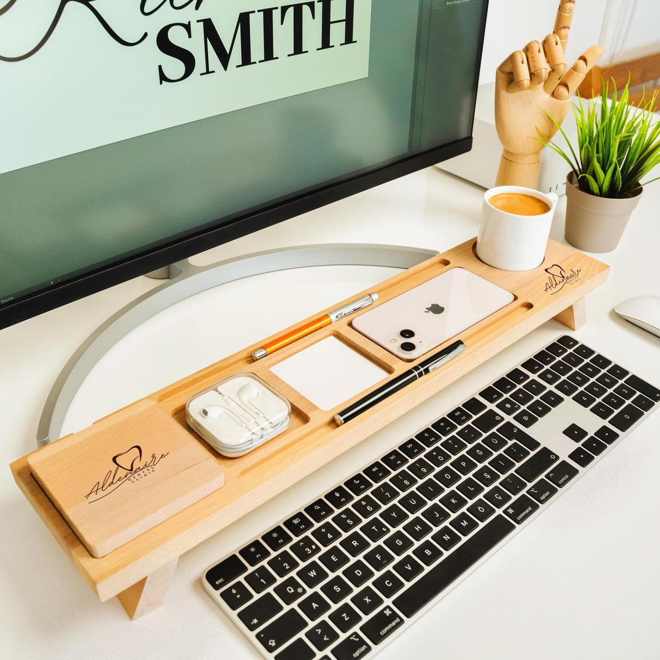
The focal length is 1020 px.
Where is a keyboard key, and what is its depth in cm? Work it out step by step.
Location: (453, 566)
Edges: (398, 609), (508, 521)
Size in pixels = √((508 − 398)² + (609 − 521)²) = 141 px
True size ≈ 10.4 cm
Depth = focal length × true size / size in pixels = 1020 × 10.4 / 141 = 75.2 cm
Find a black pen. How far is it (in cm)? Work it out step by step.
Location: (399, 383)
Edges: (336, 421), (464, 344)
Size in pixels = √((464 − 336)² + (421 − 344)²) = 149 px
True size ≈ 12.2 cm
Depth = focal length × true size / size in pixels = 1020 × 12.2 / 149 = 83.5 cm
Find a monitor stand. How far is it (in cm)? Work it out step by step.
Location: (192, 286)
Edges: (43, 408), (436, 253)
Size in pixels = √((436 − 43)² + (408 − 253)²) = 422 px
True size ≈ 41.4 cm
Depth = focal length × true size / size in pixels = 1020 × 41.4 / 422 = 100.1 cm
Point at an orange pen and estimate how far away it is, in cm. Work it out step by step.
Location: (314, 326)
Edges: (252, 356), (376, 294)
Size in pixels = √((376 − 252)² + (356 − 294)²) = 139 px
True size ≈ 12.1 cm
Depth = focal length × true size / size in pixels = 1020 × 12.1 / 139 = 88.8 cm
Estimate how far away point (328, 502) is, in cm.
80.0
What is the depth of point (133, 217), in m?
0.849
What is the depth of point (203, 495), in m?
0.735
